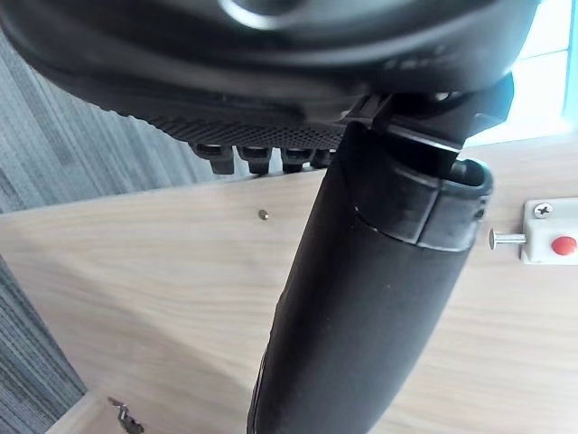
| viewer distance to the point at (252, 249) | 262 mm |
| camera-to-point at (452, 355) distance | 228 mm |
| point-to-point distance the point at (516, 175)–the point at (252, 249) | 211 mm |
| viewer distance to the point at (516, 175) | 171 mm |
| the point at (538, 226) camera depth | 168 mm |
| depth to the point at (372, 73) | 43 mm |
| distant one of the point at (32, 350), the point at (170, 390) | the point at (32, 350) |
